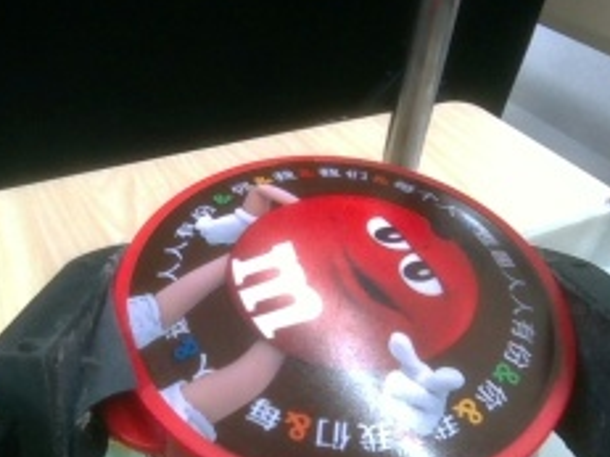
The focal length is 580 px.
Does the camera see pixel (x=590, y=83) from a shorter distance than the red-lidded candy jar at (x=344, y=320)?
a. Yes
b. No
b
camera distance: pixel (x=363, y=180) less than pixel (x=191, y=434)?
a. Yes
b. No
b
ok so pixel (x=262, y=434) and pixel (x=167, y=22), which one is further away from the camera in this shot
a. pixel (x=167, y=22)
b. pixel (x=262, y=434)
a
How much distance lies between the red-lidded candy jar at (x=344, y=320) and pixel (x=363, y=180), point to point?
a. 3.1 centimetres
b. 6.8 centimetres
a
How far apart are pixel (x=212, y=431) and pixel (x=590, y=83) in real space, point to point?
a. 238.8 centimetres
b. 750.2 centimetres
c. 423.3 centimetres
d. 1329.8 centimetres
a
